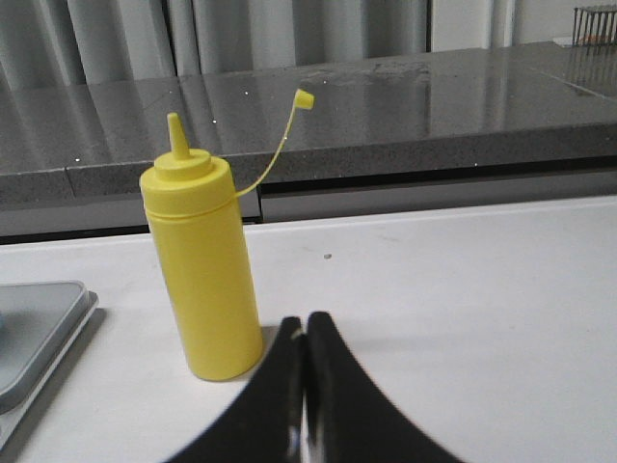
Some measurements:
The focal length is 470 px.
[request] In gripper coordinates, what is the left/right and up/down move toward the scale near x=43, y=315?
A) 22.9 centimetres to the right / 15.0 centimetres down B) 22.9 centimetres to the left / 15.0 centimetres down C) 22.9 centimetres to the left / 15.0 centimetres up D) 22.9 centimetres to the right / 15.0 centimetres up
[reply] B
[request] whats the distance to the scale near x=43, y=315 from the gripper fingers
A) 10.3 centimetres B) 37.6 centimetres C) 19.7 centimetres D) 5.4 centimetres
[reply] B
